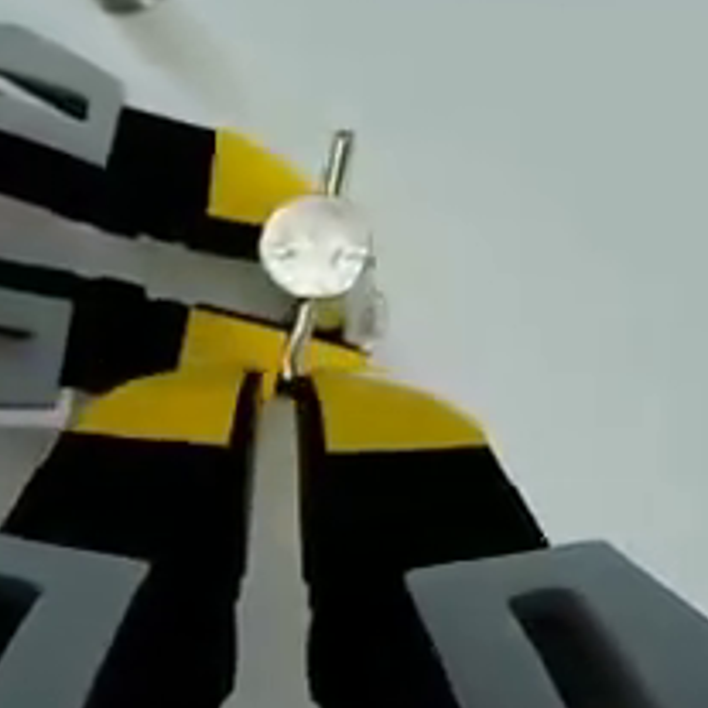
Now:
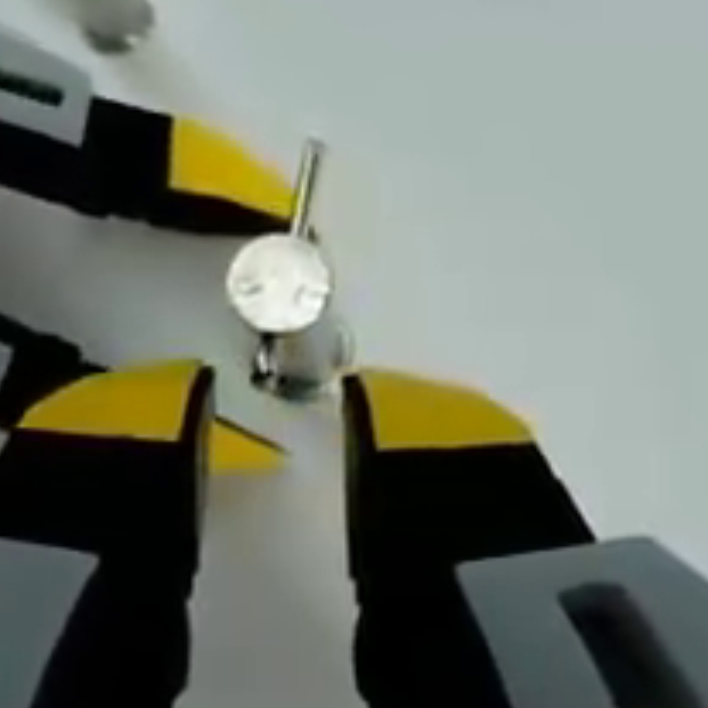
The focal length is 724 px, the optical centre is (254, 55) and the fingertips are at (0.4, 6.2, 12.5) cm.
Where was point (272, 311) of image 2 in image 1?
[308, 275]
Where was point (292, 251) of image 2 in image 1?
[327, 212]
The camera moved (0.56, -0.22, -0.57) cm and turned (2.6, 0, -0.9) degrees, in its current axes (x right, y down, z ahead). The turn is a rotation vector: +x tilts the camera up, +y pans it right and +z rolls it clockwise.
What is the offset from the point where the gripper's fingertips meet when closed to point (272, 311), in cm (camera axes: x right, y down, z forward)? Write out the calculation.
Match in image 1: (308, 275)
Lens distortion: small
With the camera's turn undone = (308, 275) rotated by (-2.6, 0, 0.9) degrees = (305, 312)
Parallax in x = 305 - 272 = 33 px
Pixels from centre = 305 - 254 = 51 px
Depth = (focal length * move right - pixels from centre * move ahead) / parallax = (724 * 0.56 - 51 * (-0.57)) / 33 = (405.44 - (-29.07)) / 33 = 434.51 / 33 = 13.2 cm
Right of the camera ~ 0.3 cm
Down from the camera ~ 4.9 cm
Offset = (right, down, depth) - fingertips = (0.3, 4.9, 13.2) - (0.4, 6.2, 12.5) = (-0.1, -1.3, 0.7) cm
Between the fingers? maybe
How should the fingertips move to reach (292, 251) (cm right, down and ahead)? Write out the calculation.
Match in image 1: (327, 212)
Lens distortion: small
With the camera's turn undone = (327, 212) rotated by (-2.6, 0, 0.9) degrees = (325, 248)
Parallax in x = 325 - 292 = 33 px
Pixels from centre = 325 - 254 = 71 px
Depth = (focal length * move right - pixels from centre * move ahead) / parallax = (724 * 0.56 - 71 * (-0.57)) / 33 = (405.44 - (-40.47)) / 33 = 445.91 / 33 = 13.5 cm
Right of the camera = (x - centre x) * depth / focal length = (292 - 254) * 13.5 / 724 = 0.7 cm
Down from the camera = (y - centre y) * depth / focal length = (251 - 55) * 13.5 / 724 = 3.7 cm
Offset = (right, down, depth) - fingertips = (0.7, 3.7, 13.5) - (0.4, 6.2, 12.5) = (0.3, -2.5, 1.0) cm
Between the fingers? no
